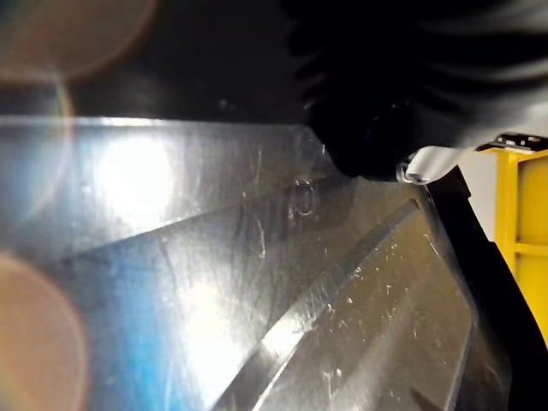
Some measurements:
pixel 361,359 camera depth = 15.1 cm
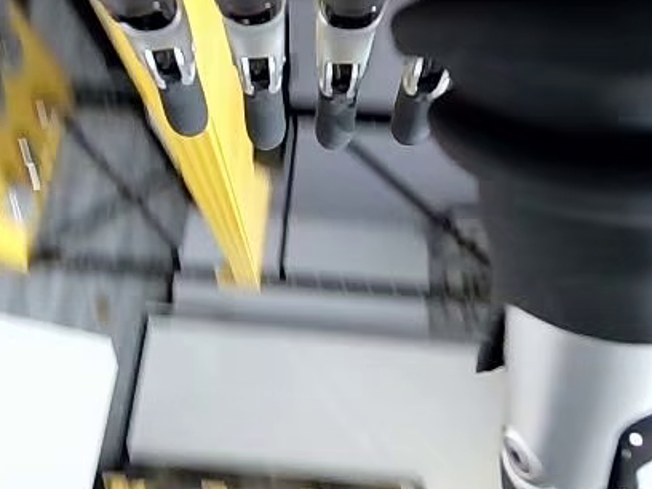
pixel 170,433 camera depth = 164.1 cm
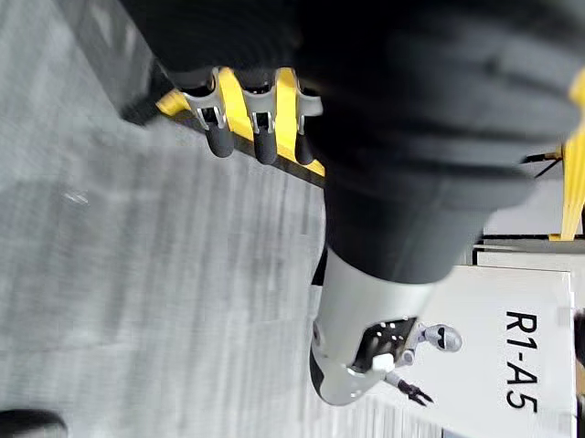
pixel 16,16 camera depth = 40.2 cm
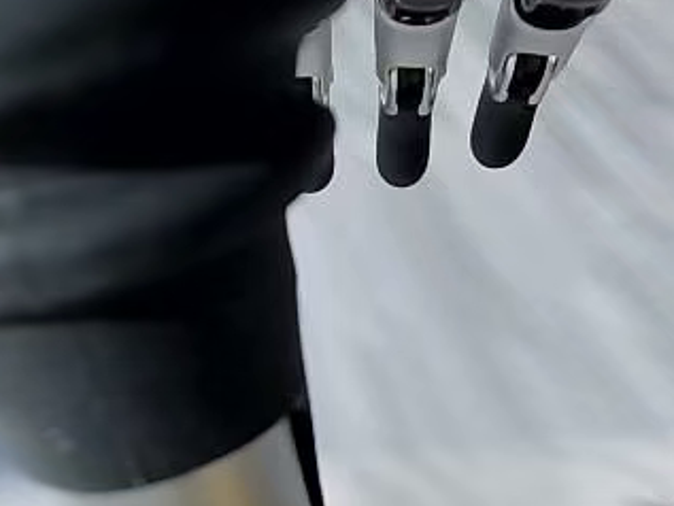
pixel 222,196 camera depth = 4.9 cm
